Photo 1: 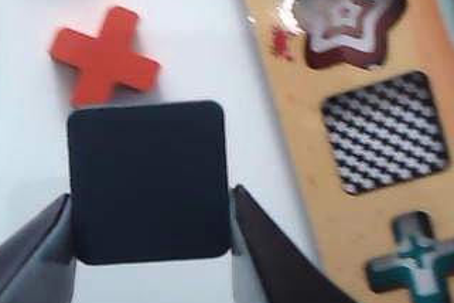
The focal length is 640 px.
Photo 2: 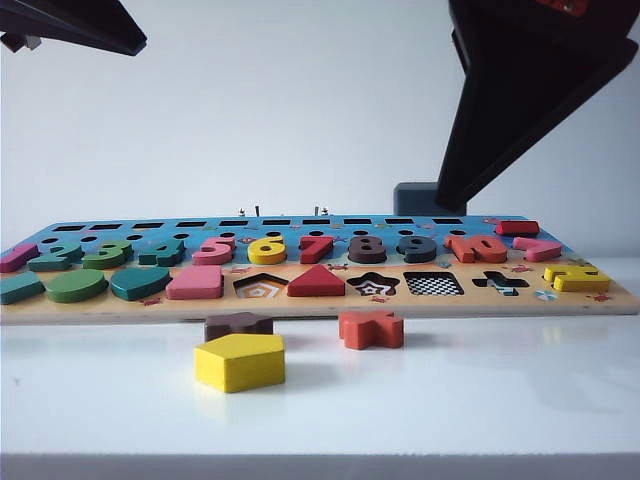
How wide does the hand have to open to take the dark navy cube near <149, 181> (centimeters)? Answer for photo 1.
~3 centimetres
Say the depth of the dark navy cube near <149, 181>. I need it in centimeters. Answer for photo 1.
~11 centimetres
